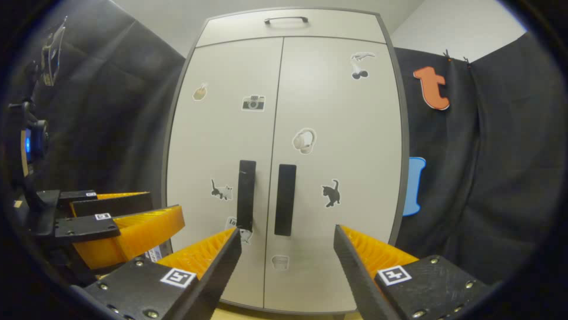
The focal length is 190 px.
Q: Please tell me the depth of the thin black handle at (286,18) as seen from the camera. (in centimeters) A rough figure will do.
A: approx. 37 centimeters
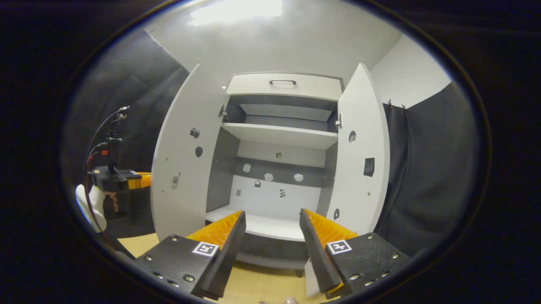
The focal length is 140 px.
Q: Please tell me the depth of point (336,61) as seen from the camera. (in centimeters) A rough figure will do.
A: approx. 93 centimeters
